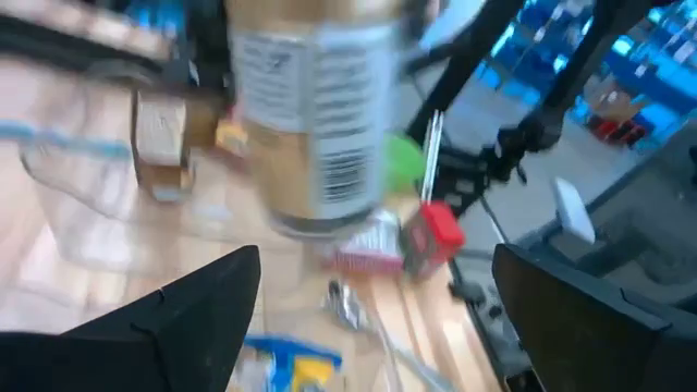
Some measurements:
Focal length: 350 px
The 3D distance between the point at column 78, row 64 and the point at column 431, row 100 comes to 51.7 centimetres.
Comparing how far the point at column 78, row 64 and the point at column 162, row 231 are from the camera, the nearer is the point at column 162, row 231.
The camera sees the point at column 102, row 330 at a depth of 5.7 centimetres.
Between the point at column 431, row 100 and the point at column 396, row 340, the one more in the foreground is the point at column 396, row 340.
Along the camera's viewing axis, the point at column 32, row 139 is 36.6 centimetres out.
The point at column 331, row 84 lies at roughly 11.4 centimetres from the camera.
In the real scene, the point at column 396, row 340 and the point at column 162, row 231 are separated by 27.6 centimetres, point to point.
